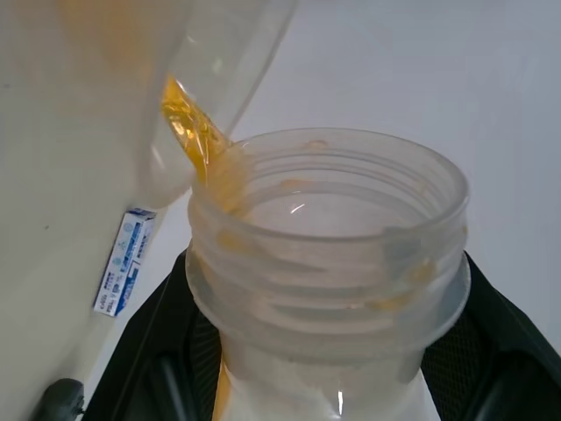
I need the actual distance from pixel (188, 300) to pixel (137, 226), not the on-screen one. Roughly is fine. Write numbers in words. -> Forty-five centimetres.
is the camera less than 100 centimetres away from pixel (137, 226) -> Yes.
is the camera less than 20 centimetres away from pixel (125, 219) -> No.
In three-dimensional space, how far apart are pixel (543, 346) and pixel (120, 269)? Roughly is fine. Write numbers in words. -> Fifty-one centimetres.
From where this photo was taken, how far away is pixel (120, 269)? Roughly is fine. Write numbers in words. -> Forty-nine centimetres.
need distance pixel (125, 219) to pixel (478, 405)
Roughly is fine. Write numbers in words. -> Forty-eight centimetres.
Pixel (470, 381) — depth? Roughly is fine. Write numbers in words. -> Seven centimetres.
